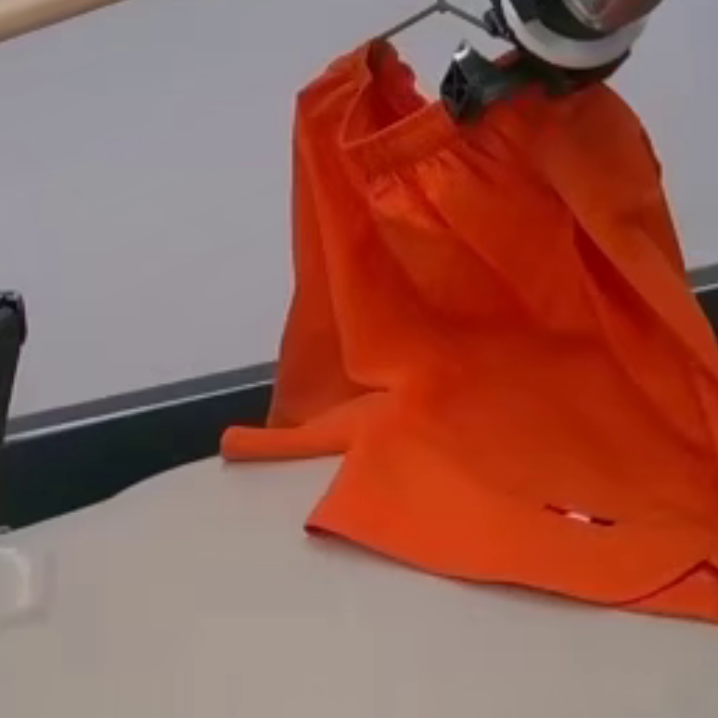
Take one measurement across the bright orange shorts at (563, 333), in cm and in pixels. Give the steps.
Physical size ≈ 25.0 cm
Edges: (508, 586), (616, 94)
Apparent size = sqrt((616 - 508)^2 + (586 - 94)^2) = 504 px
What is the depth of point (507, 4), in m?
0.509
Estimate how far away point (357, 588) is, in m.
0.551
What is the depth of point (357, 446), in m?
0.638
